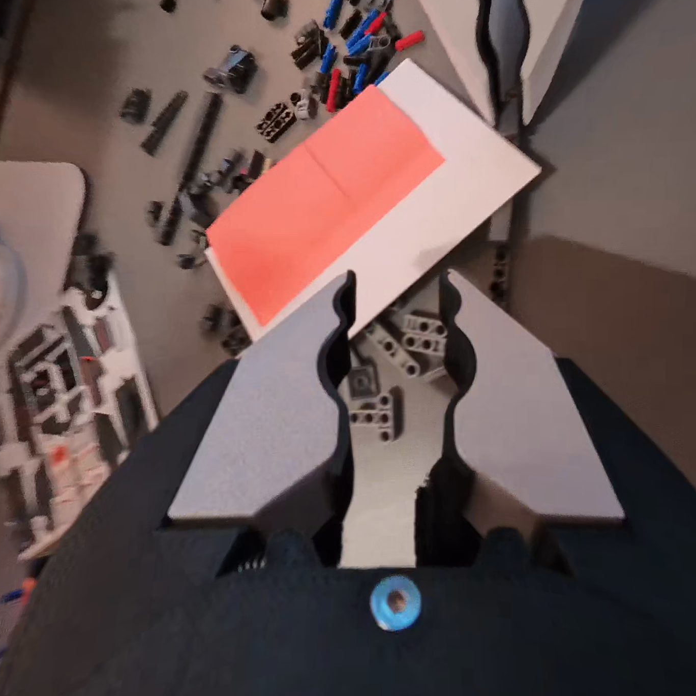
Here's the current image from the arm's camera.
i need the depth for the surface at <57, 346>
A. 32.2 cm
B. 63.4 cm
A
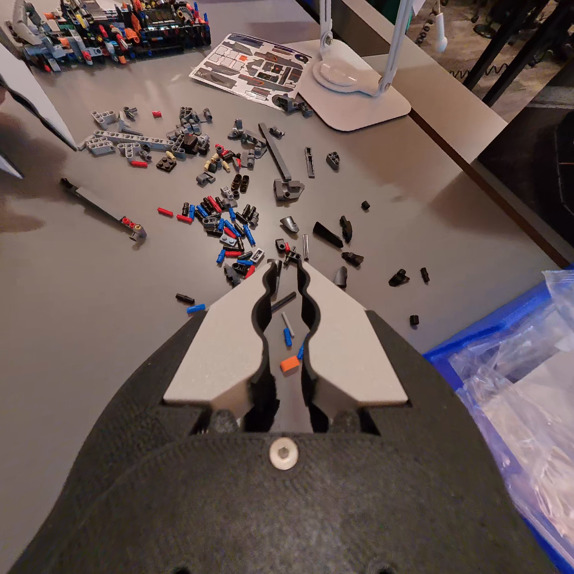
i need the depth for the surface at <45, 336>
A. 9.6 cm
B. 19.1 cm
B
